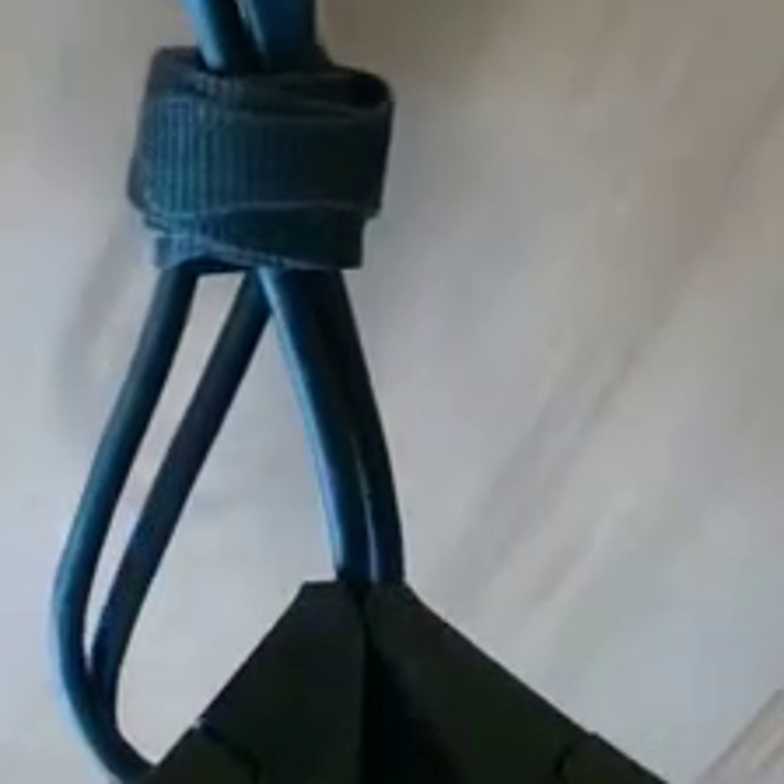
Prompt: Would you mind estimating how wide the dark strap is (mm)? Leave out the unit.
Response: 22

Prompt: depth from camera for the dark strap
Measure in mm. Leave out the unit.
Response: 96

